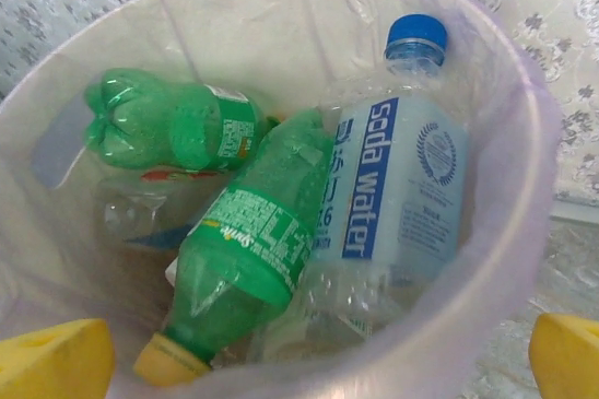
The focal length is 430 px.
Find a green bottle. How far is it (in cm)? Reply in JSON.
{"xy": [152, 121], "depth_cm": 25.0}
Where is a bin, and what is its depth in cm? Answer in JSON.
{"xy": [283, 25], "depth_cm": 28.4}
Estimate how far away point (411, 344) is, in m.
0.12
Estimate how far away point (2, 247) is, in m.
0.19
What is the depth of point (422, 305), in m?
0.14
